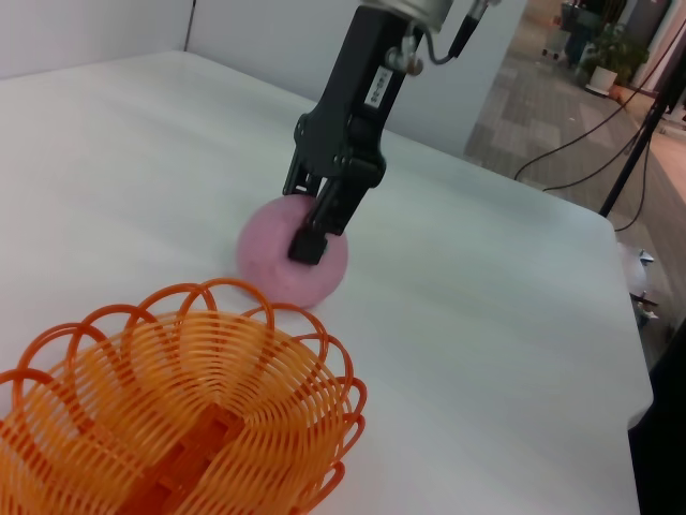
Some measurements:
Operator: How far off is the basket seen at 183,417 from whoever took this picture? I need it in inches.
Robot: 10.6 inches.
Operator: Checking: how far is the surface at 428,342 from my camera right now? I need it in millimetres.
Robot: 393 millimetres.
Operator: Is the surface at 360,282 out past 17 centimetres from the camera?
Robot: Yes.
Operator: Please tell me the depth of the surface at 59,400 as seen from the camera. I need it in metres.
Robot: 0.237 metres.
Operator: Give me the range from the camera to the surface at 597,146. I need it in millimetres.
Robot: 3318 millimetres.
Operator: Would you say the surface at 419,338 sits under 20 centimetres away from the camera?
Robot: No.
